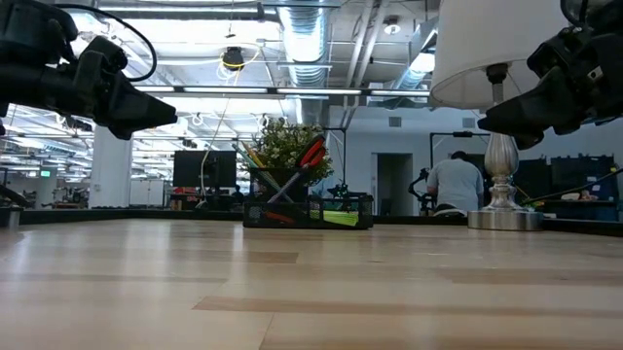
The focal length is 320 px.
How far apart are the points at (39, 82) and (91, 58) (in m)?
0.100
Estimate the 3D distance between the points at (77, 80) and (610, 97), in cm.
53.3
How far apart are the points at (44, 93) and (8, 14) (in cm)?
11.7
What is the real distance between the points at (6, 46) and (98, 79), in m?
0.170
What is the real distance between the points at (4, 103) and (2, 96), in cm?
1.5
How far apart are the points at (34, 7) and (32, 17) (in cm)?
1.3
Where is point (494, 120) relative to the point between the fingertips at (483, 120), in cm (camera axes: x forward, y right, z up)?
-1.8, 0.3, -0.3
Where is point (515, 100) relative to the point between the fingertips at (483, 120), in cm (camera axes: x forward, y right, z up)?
-2.5, 2.3, 1.8
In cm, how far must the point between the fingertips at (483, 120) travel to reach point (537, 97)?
5.7
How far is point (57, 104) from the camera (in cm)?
40.7
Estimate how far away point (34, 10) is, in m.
0.401
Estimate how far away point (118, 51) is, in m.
0.434
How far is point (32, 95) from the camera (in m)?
0.397
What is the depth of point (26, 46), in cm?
40.2
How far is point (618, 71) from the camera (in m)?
0.283
